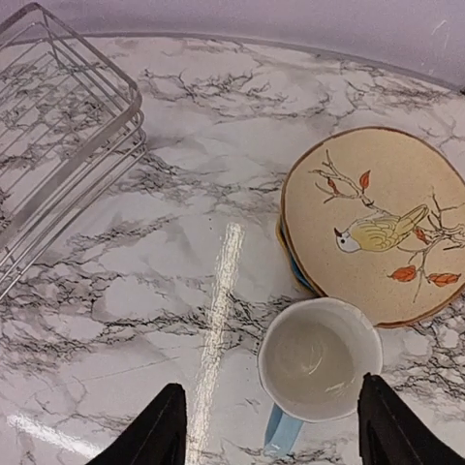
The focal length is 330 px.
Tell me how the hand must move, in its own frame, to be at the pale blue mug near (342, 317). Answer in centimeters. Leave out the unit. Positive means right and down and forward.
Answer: (5.0, 5.9, 10.6)
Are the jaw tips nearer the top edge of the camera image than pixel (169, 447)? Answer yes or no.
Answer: yes
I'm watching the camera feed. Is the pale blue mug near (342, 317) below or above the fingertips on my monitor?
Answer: above
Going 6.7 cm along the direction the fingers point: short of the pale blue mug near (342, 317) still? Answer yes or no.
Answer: yes
